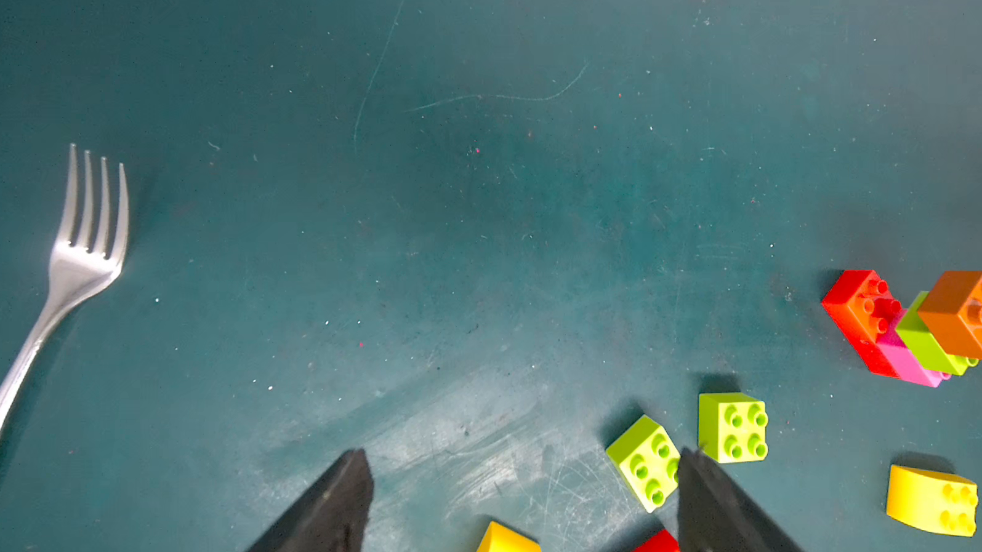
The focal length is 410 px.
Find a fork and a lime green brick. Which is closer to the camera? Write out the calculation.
Fork: pixel (84, 268), depth ~ 18.3 cm
Lime green brick: pixel (732, 419), depth ~ 24.1 cm
Comparison: 18.3 < 24.1
Closer to the camera: fork
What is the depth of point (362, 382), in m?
0.210
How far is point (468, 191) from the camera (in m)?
0.227
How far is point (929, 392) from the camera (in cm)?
29.1
